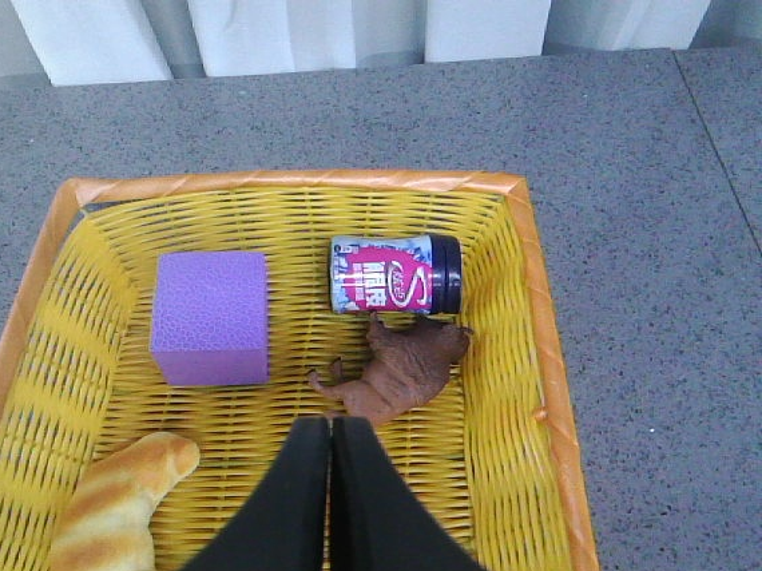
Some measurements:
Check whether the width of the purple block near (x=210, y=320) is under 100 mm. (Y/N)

Y

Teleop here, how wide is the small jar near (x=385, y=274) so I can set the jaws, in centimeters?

4.2 cm

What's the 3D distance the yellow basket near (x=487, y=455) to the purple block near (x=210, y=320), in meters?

0.166 m

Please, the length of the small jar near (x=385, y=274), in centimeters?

7.6 cm

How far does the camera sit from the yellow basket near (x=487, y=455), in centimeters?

35.7 cm

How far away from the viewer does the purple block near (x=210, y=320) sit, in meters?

0.355 m

